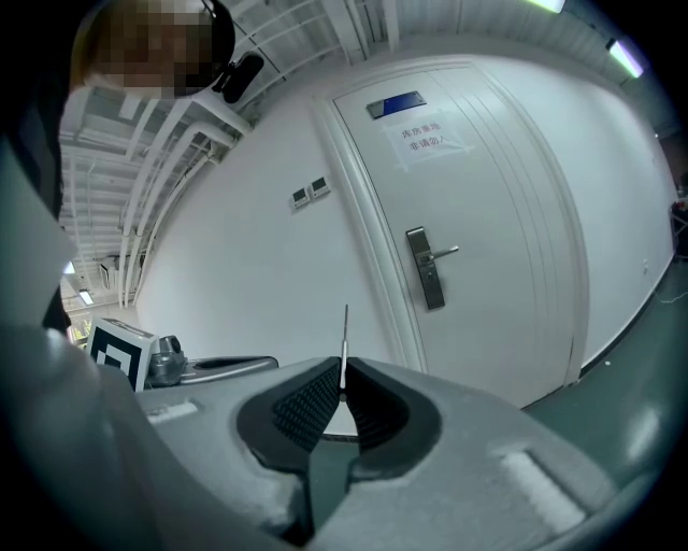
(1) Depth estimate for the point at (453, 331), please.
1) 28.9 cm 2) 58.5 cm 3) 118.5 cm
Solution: 2)
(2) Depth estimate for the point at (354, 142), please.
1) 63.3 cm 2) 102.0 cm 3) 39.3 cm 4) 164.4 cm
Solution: 1)
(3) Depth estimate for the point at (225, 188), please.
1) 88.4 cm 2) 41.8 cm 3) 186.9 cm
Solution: 1)
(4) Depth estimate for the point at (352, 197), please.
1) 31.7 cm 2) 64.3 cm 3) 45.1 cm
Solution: 2)
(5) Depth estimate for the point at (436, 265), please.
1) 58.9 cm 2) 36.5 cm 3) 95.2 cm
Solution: 1)
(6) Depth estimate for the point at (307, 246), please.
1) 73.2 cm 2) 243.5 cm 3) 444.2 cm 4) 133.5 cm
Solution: 1)
